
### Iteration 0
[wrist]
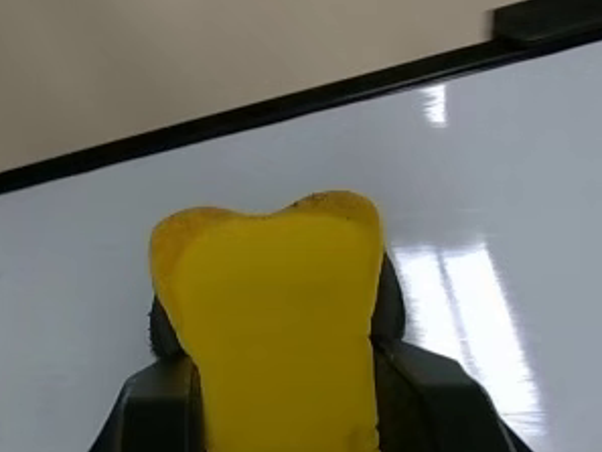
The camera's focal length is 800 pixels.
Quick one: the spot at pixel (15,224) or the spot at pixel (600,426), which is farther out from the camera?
spot at pixel (15,224)

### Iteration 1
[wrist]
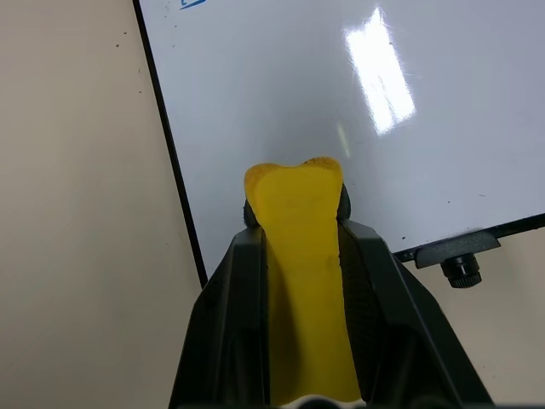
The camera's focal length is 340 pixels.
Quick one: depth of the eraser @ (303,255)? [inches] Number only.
3.4
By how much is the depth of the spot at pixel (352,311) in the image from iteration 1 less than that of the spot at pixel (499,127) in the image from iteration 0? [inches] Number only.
2.1

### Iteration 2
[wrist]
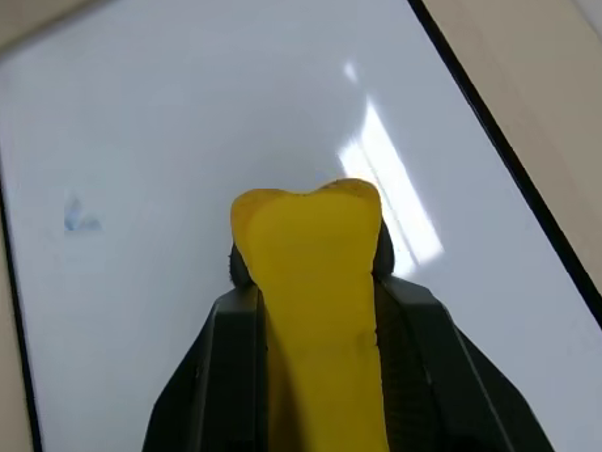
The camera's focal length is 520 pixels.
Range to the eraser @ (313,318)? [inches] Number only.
3.6
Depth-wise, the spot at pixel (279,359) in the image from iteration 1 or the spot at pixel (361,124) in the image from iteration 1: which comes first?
spot at pixel (279,359) in the image from iteration 1
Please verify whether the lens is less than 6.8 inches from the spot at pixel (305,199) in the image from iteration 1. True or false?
True.
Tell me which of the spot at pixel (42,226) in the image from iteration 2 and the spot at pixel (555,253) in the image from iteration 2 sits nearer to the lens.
spot at pixel (555,253) in the image from iteration 2
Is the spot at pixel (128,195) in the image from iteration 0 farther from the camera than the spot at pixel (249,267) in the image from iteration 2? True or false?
True.
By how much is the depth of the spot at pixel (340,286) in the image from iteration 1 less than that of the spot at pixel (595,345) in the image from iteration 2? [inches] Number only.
2.9
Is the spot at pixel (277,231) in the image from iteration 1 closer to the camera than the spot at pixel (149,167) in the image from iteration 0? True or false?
True.
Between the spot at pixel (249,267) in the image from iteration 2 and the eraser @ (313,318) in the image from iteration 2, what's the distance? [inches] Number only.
0.6
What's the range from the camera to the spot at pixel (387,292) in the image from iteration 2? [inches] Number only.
3.5
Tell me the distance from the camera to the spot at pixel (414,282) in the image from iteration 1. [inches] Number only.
2.7
